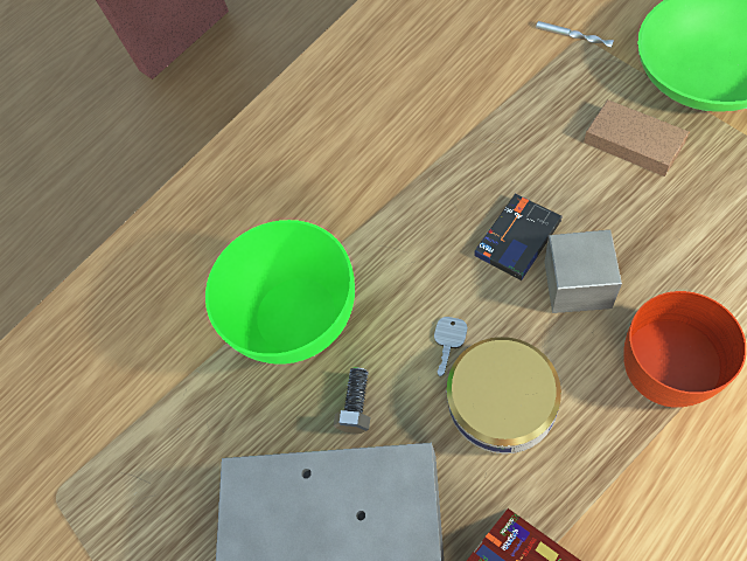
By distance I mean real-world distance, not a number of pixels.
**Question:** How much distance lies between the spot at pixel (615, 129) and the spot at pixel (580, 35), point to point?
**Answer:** 13.2 cm.

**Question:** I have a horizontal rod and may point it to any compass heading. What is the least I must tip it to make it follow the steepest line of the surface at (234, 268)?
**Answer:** 76°.

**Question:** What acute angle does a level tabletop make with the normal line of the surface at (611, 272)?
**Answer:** 90°.

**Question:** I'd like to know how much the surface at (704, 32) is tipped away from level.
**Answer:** 34°.

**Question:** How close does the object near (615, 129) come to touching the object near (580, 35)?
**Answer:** 8.1 cm.

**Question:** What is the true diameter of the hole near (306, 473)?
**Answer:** 0.7 cm.

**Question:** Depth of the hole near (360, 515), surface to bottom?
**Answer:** 0.8 cm.

